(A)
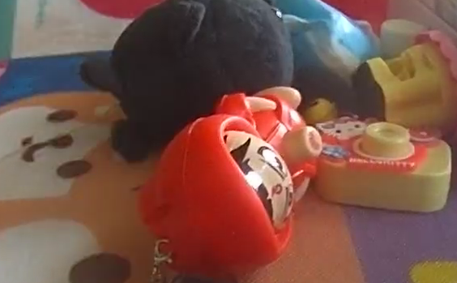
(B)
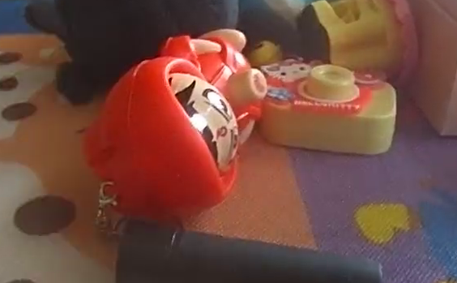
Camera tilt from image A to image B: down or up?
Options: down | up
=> down
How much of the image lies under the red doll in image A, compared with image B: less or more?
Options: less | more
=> less
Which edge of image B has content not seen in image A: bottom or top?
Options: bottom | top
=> bottom
